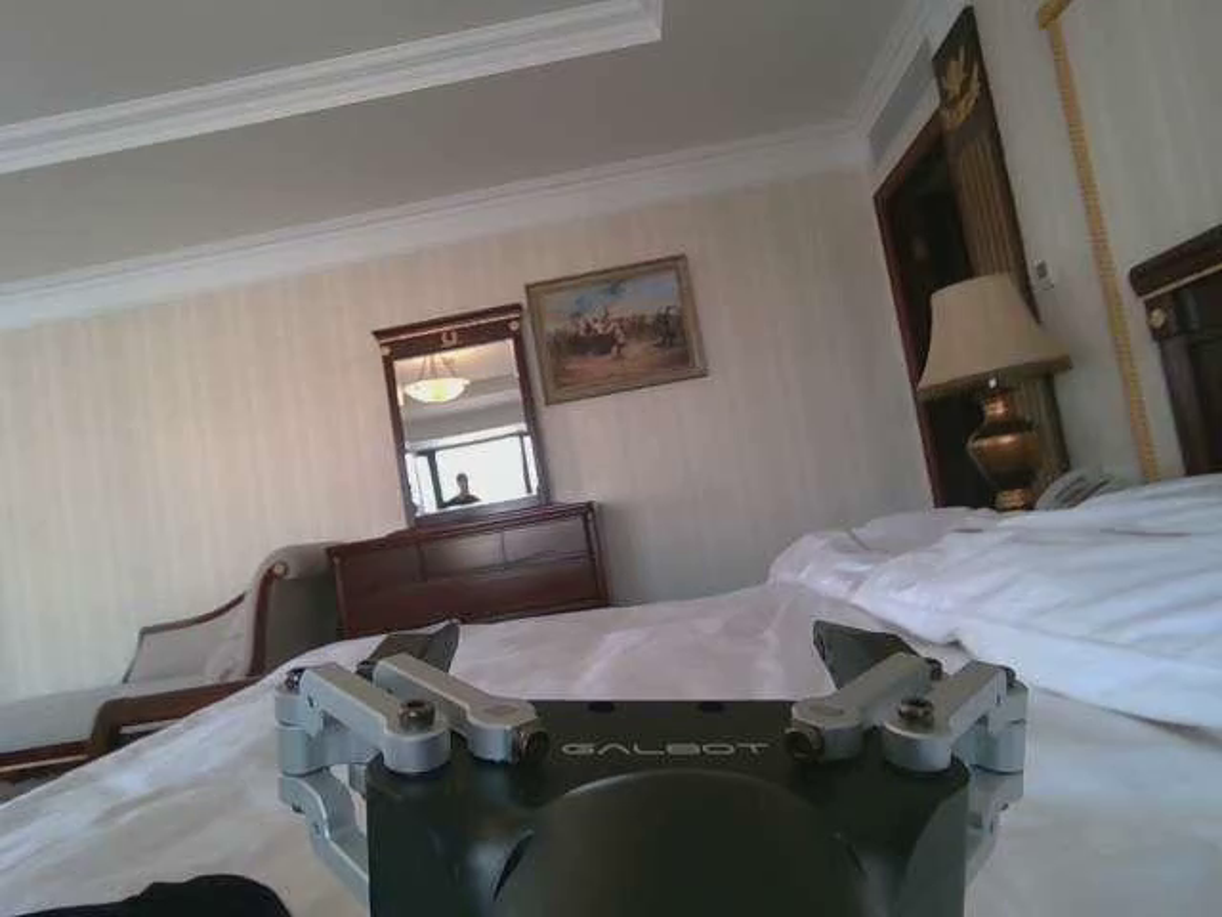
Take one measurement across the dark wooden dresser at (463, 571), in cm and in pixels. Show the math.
Actual size ~ 112.6 cm
Opposite edges: (336, 590), (599, 552)
Size in pixels = sqrt((599 - 336)**2 + (590 - 552)**2) = 266 px
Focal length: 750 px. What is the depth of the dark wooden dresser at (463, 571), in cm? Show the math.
Distance from the camera = focal length * actual size / size in pixels = 750 * 112.6 / 266 = 317.5 cm
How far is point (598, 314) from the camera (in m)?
3.63
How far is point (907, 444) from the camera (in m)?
3.50
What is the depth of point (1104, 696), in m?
0.53
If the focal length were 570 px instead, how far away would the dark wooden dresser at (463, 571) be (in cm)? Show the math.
Distance from the camera = focal length * actual size / size in pixels = 570 * 112.6 / 266 = 241.3 cm
